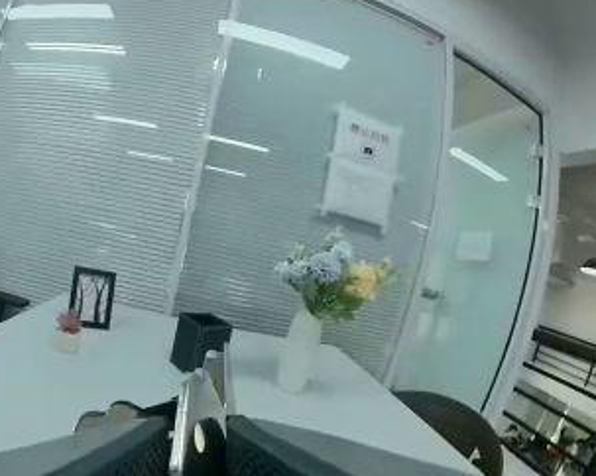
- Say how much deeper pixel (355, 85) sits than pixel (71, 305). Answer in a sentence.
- The front-to-back separation from pixel (71, 305) back to pixel (355, 85) is 770 millimetres.
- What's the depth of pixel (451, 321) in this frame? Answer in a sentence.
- From the viewpoint of this photo, pixel (451, 321) is 1638 millimetres away.
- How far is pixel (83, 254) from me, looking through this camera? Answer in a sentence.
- From the lens, pixel (83, 254) is about 961 millimetres away.
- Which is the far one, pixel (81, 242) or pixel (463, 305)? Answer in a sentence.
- Given pixel (81, 242) and pixel (463, 305), the farther one from the lens is pixel (463, 305).
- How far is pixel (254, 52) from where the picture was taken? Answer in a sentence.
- The distance between the camera and pixel (254, 52) comes out to 1187 millimetres.
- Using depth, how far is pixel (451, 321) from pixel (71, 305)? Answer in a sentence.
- Taking depth into account, pixel (451, 321) and pixel (71, 305) are 1788 millimetres apart.
